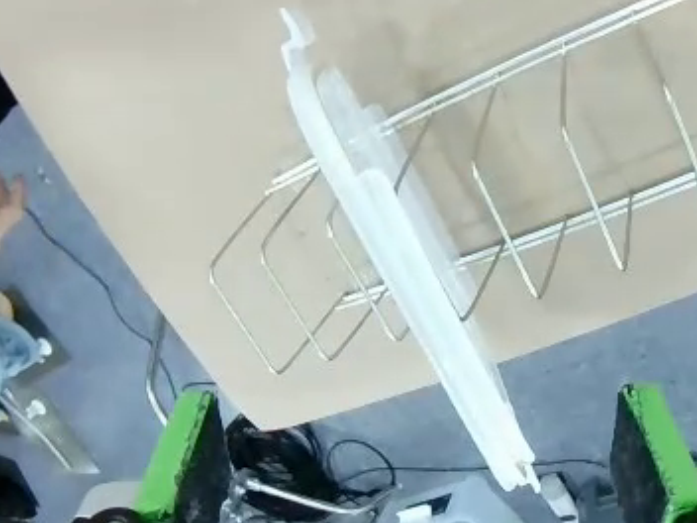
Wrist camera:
<question>Depth of the spot at (24, 462) from the viewer?
A) 2.61 m B) 4.46 m</question>
<answer>A</answer>
<question>What distance separates the spot at (2, 292) from the spot at (387, 341)?
A) 1.93 m B) 0.31 m C) 0.57 m D) 1.04 m</question>
<answer>A</answer>
<question>Of the spot at (656, 24) and the spot at (387, 341), which sits deeper in the scene?
A) the spot at (387, 341) B) the spot at (656, 24)</question>
<answer>A</answer>
<question>Report the depth value at the spot at (78, 401).
A) 18.09 m B) 2.20 m C) 4.44 m D) 8.96 m</question>
<answer>B</answer>
<question>Which is farther away in this picture, the spot at (2, 292) or the spot at (60, 34)?
A) the spot at (2, 292) B) the spot at (60, 34)</question>
<answer>A</answer>
<question>Checking: how far is the spot at (167, 331) from my camera right now?
A) 0.42 m B) 1.86 m C) 1.13 m D) 0.69 m</question>
<answer>B</answer>
